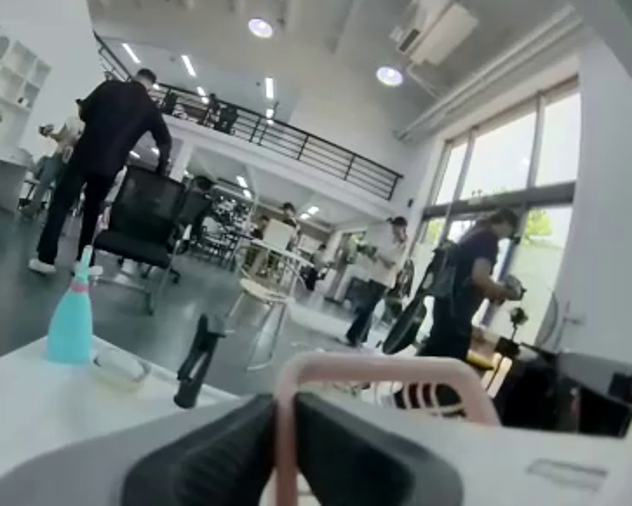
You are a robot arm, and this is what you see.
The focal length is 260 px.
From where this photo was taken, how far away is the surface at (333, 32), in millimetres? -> 5025 millimetres
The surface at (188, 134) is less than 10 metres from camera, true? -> yep
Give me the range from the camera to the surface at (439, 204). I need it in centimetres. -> 495.7 centimetres
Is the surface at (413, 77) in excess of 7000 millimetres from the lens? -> nope
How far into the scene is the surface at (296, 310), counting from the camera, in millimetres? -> 3521 millimetres
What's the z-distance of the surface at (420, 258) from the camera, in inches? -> 196.3 inches
